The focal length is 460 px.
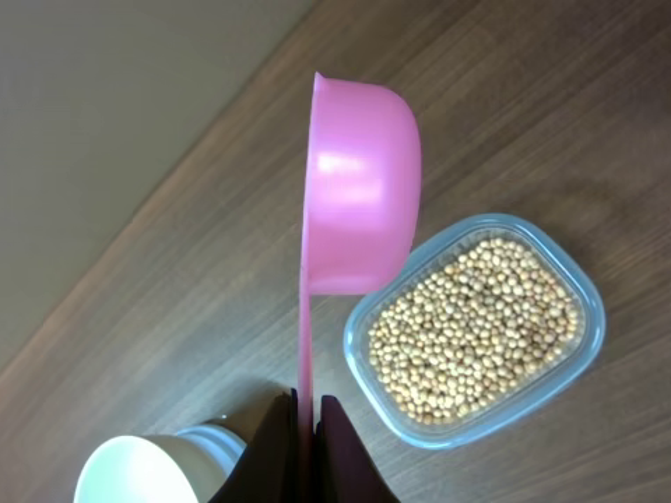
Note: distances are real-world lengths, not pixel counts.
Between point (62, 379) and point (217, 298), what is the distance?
0.975 ft

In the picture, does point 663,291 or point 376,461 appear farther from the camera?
point 376,461

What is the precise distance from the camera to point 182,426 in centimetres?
49.2

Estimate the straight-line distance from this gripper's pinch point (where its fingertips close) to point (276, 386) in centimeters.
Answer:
36.7

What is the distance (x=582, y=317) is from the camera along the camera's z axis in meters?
0.30

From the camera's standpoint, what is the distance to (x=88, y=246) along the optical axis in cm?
55.7

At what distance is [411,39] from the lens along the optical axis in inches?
16.45

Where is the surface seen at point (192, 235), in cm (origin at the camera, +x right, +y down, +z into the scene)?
(-16.6, -1.8, 51.4)

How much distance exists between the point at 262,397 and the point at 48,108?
0.33m

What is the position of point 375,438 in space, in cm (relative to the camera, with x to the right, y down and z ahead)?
(3.4, 16.1, 39.4)

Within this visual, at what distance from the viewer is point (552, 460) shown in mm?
334

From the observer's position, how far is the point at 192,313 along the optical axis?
502 mm

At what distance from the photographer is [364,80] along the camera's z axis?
1.427 ft

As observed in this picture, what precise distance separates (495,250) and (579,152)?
10.2cm

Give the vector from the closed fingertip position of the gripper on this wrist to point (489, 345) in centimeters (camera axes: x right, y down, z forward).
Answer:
(11.0, 2.9, 21.8)

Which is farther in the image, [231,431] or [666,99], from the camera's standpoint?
[231,431]

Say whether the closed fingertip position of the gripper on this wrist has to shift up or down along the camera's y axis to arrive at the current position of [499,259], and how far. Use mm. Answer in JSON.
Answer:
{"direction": "up", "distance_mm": 29}

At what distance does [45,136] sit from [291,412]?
1.422ft

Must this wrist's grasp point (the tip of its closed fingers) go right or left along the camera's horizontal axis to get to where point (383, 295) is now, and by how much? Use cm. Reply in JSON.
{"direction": "right", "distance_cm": 4.1}

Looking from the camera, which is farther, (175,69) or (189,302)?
(189,302)

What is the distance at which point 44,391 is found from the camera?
2.008 ft

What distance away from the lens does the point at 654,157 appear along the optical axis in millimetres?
327

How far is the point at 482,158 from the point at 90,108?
0.35m

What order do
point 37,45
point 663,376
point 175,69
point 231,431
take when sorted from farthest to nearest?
point 231,431, point 175,69, point 37,45, point 663,376

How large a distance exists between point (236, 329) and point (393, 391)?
0.675 ft

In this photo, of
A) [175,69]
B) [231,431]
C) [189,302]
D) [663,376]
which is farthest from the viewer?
[189,302]

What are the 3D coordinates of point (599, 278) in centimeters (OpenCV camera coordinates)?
(18.8, 2.0, 33.4)
